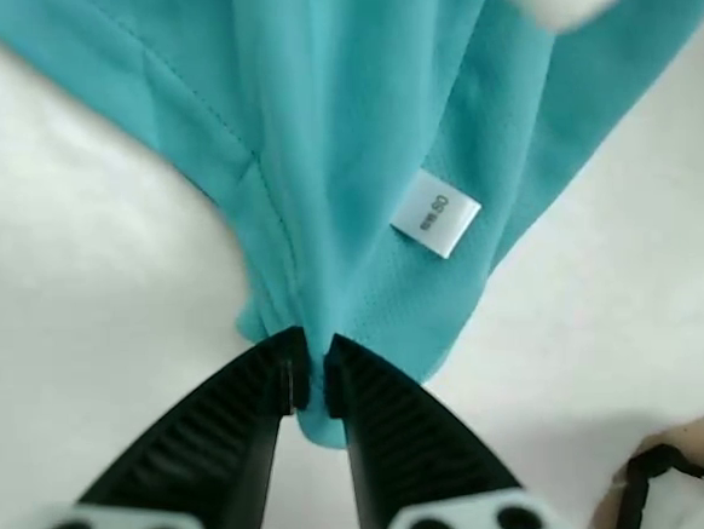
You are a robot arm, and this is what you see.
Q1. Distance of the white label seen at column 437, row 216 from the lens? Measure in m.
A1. 0.144 m from the camera.

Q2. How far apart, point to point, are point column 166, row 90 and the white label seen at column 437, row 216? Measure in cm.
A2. I'd say 7.5 cm.

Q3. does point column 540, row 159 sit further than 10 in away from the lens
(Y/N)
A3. N

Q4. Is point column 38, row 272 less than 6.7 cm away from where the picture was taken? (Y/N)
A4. N

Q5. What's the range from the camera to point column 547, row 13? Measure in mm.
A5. It's 130 mm away.

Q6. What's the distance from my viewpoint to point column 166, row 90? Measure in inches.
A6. About 5.3 in from the camera.

